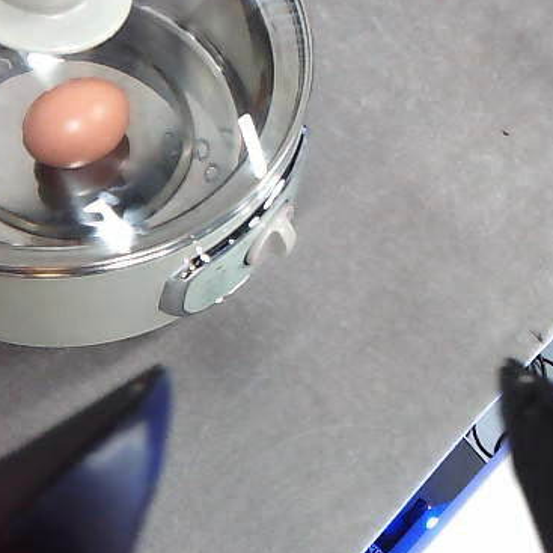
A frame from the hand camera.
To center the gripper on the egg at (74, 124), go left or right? left
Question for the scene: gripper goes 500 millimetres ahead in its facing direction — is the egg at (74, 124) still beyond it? no
